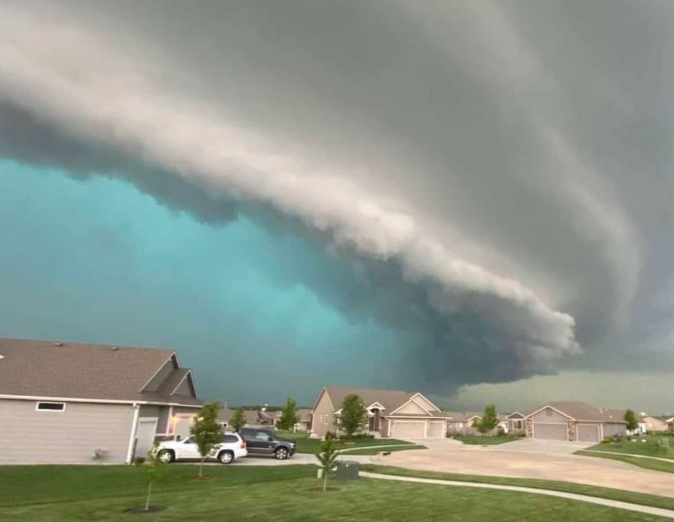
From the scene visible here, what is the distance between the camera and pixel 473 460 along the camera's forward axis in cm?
3556

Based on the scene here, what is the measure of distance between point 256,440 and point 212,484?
1311 centimetres

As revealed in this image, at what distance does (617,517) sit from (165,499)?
1470 cm

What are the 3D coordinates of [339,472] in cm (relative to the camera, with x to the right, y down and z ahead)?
(13, 997, 2216)

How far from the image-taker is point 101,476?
71.3ft

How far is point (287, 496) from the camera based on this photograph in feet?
56.3

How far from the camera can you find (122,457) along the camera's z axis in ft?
86.9

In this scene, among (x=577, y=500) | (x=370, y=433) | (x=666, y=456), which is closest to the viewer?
(x=577, y=500)

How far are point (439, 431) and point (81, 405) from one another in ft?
186

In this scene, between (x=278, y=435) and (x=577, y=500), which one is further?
(x=278, y=435)

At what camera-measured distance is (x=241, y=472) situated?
23.7m

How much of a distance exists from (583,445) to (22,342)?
65.3 meters

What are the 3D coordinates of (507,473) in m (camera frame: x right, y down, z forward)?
(9.61, 12.01, 26.59)

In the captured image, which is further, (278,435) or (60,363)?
(278,435)

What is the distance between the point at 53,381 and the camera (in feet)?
90.5

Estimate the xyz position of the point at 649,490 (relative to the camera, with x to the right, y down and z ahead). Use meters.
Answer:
(14.18, 10.40, 21.41)

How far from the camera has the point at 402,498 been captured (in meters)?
17.1

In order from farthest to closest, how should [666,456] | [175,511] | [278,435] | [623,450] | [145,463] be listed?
1. [278,435]
2. [623,450]
3. [666,456]
4. [145,463]
5. [175,511]

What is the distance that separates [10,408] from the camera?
25.8 metres

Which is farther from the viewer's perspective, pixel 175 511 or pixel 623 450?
pixel 623 450

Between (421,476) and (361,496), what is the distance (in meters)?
8.08

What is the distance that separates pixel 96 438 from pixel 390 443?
116 ft

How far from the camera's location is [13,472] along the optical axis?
2194 cm
